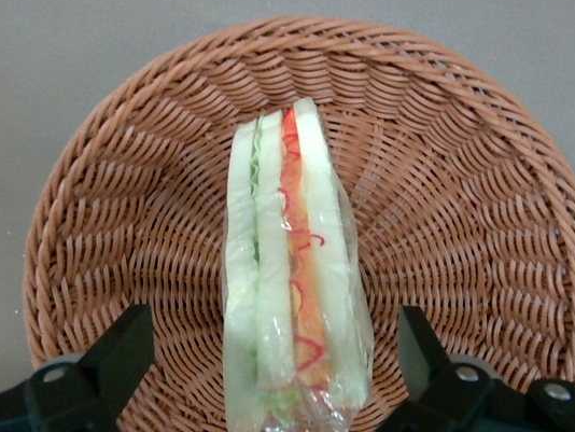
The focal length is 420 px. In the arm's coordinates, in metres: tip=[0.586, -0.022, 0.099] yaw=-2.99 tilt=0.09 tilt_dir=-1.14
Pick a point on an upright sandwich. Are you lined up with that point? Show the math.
Upright sandwich: pixel (291, 260)
Going straight down, the gripper lands at: (278, 312)
Gap right in the picture ≈ 0.005 m
Gap up in the picture ≈ 0.021 m
Picture right, in the arm's axes = (cos(yaw), sin(yaw)) = (cos(-2.99), sin(-2.99)) = (-0.989, -0.151)
Picture up, in the arm's axes = (-sin(yaw), cos(yaw)) = (0.151, -0.989)
Move = gap right · picture right + gap up · picture up = 0.005 · (-0.989, -0.151) + 0.021 · (0.151, -0.989) = (-0.002, -0.022) m
Target = tip + move = (0.586, -0.022) + (-0.002, -0.022) = (0.584, -0.044) m
Distance to move = √((-0.002)² + (-0.022)²) = 0.022 m
Lined up (within 0.02 m)? 0.022 ≥ 0.02, so no
